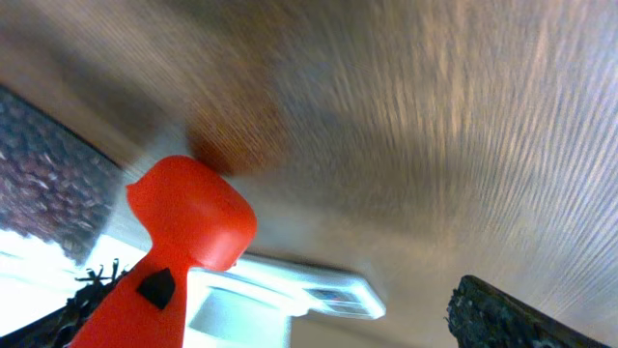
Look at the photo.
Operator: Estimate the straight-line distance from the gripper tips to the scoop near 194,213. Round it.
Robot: Approximately 6 centimetres.
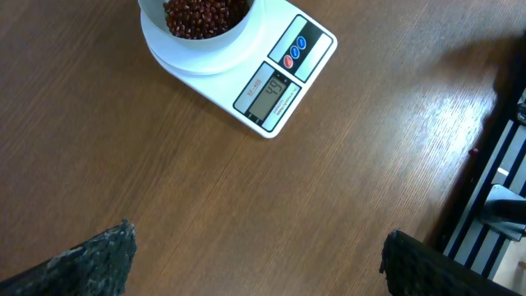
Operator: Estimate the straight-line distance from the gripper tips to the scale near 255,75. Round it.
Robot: Approximately 25 centimetres.
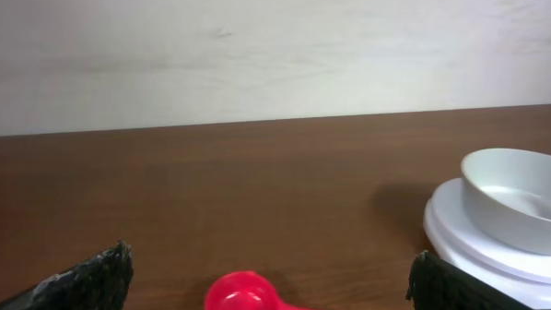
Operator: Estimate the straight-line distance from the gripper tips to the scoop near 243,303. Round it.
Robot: Approximately 18 centimetres.
